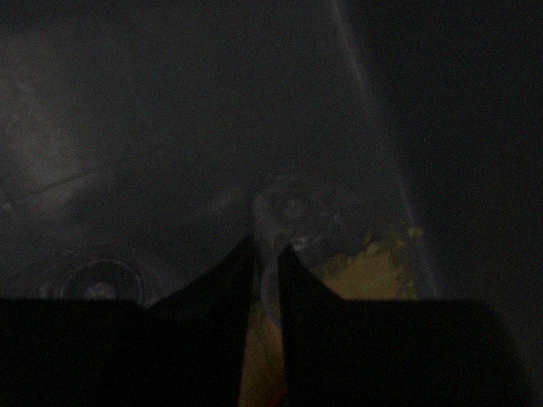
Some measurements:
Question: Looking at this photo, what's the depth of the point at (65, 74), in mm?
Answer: 155 millimetres

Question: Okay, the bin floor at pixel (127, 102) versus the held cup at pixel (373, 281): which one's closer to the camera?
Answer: the bin floor

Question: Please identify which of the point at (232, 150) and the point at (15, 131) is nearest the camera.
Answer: the point at (15, 131)

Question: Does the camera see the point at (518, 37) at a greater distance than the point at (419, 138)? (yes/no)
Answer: no

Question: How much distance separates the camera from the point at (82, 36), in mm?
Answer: 158 millimetres

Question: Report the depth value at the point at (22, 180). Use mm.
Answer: 146 millimetres

